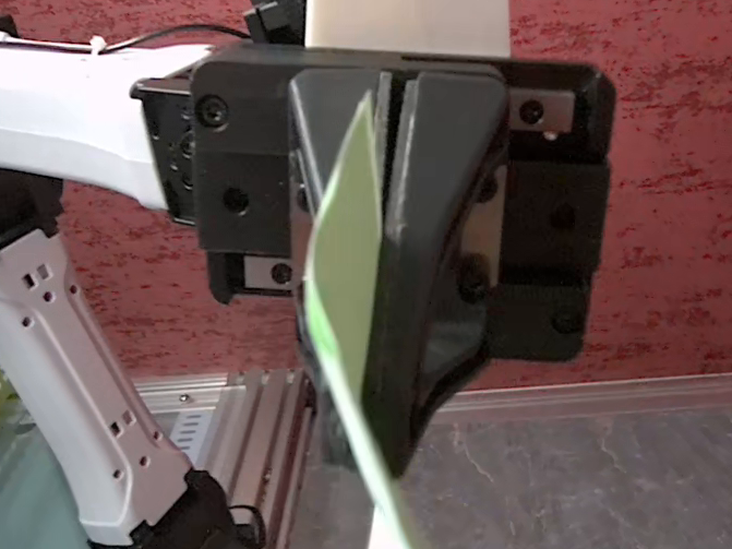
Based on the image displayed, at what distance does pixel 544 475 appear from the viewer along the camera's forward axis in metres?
0.69

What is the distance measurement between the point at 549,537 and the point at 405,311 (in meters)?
0.58

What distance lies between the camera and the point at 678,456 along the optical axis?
68.5 cm

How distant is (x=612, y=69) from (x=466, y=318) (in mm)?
580

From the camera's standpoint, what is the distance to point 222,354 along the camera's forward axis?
2.874 ft

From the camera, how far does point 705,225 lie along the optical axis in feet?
2.43

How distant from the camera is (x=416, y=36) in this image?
0.562ft

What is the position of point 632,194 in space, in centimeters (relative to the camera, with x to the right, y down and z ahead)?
(27.5, -7.8, 73.0)

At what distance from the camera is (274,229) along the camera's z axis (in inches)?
7.31

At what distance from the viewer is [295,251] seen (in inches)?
6.79

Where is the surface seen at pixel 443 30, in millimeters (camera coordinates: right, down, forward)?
(19, -54, 169)

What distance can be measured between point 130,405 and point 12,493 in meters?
0.35

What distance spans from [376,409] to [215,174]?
0.09 meters

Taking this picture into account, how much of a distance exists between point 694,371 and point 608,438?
0.19m

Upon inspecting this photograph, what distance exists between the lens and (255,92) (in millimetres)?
163

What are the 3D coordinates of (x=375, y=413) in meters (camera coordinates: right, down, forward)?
(0.002, 0.018, 0.108)

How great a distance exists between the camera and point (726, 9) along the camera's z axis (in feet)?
2.07
